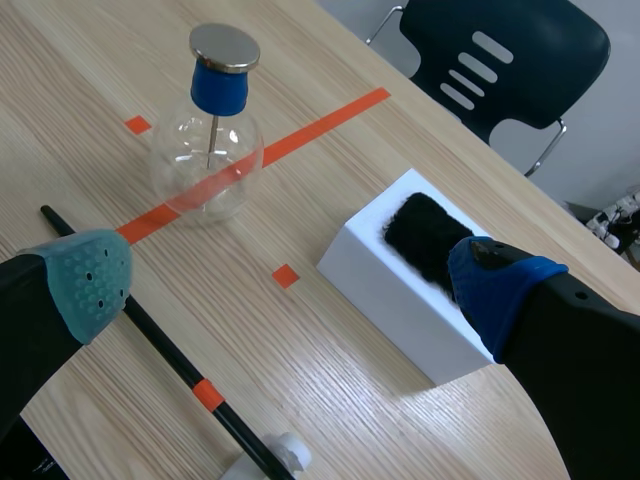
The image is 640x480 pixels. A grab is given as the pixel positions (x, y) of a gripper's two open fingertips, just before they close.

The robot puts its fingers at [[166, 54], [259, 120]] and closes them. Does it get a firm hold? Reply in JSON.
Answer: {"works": true}

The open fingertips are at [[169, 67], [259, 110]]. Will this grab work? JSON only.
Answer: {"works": true}

